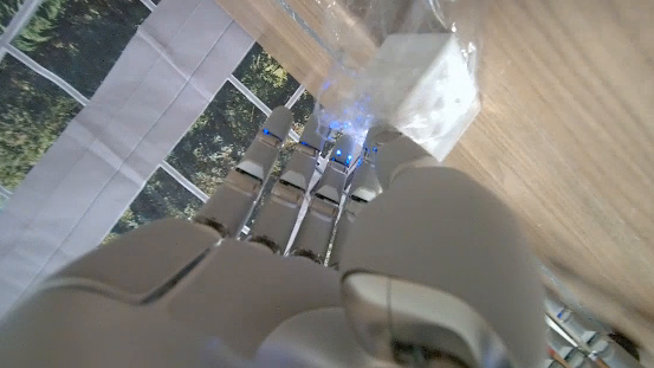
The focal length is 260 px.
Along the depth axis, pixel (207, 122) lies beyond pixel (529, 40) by 42 centimetres.
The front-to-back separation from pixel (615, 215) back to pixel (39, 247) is 36 centimetres.
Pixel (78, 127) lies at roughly 50 centimetres from the camera.
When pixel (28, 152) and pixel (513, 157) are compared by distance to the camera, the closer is pixel (513, 157).
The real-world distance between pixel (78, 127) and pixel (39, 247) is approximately 22 centimetres.
